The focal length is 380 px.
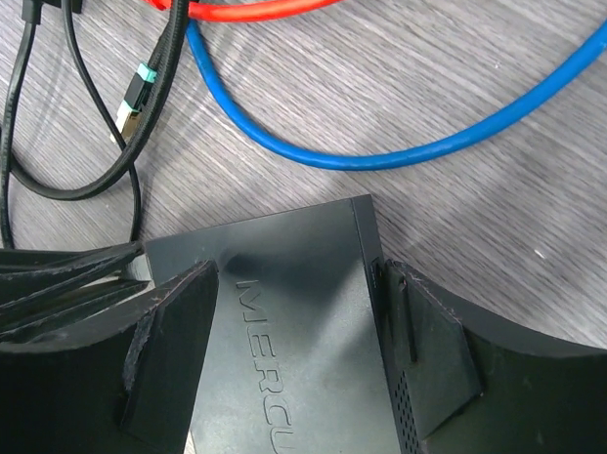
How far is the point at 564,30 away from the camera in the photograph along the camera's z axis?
0.118m

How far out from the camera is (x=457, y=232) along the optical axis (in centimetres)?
14.0

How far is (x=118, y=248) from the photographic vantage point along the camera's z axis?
0.637ft

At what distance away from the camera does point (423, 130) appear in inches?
5.52

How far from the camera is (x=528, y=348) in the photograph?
66mm

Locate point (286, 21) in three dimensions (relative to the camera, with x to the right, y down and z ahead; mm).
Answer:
(-7, -85, 156)

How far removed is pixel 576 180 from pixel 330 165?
8.4 centimetres

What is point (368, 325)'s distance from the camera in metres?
0.131

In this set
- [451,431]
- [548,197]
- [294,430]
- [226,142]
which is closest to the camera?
[451,431]

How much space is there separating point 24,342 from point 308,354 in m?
0.112

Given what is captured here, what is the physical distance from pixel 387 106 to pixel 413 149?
0.071ft

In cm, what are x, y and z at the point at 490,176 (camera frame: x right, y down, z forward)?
(6.6, -1.8, 13.3)

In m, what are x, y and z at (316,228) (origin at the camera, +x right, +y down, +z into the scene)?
(0.005, 0.001, 0.135)

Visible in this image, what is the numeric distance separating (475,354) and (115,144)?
0.201 meters

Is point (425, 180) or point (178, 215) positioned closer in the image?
point (425, 180)

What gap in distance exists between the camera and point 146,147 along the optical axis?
19.7cm

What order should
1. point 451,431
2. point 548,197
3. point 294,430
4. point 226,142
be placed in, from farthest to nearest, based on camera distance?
point 226,142, point 294,430, point 548,197, point 451,431

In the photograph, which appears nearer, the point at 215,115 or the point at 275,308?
the point at 275,308

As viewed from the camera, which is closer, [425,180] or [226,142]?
[425,180]

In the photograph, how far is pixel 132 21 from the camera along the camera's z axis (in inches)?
7.47

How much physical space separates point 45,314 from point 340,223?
0.129 metres

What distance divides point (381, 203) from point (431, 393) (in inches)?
2.89

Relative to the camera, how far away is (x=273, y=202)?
17.1cm
